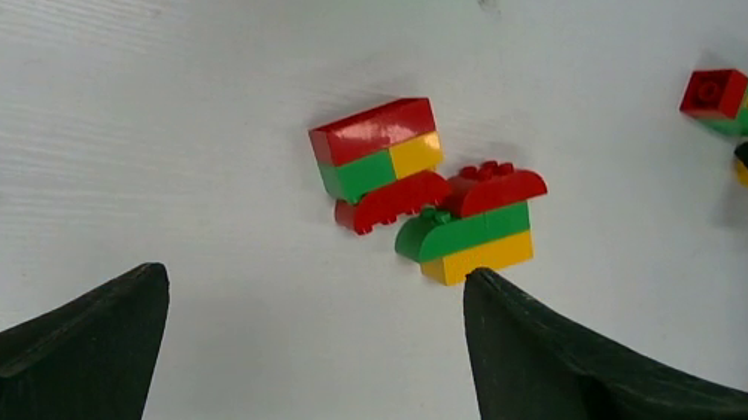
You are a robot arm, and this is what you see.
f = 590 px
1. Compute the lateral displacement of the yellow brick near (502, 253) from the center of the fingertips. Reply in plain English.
The lateral move that lines the hand up with the yellow brick near (502, 253) is 10.9 cm to the right.
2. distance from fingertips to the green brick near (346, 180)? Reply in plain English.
The distance separating the green brick near (346, 180) from the fingertips is 16.6 cm.
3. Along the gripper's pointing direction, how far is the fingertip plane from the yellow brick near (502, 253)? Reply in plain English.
In the pointing direction, the distance still to close between the jaws and the yellow brick near (502, 253) is 12.4 cm.
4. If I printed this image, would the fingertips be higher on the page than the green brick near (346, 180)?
No.
